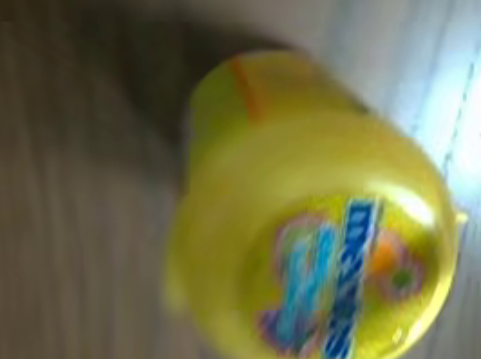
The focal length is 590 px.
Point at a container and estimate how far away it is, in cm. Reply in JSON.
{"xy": [311, 260], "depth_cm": 10.3}
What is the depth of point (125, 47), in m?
0.180
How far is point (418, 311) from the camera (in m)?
0.112
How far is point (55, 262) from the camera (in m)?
0.195
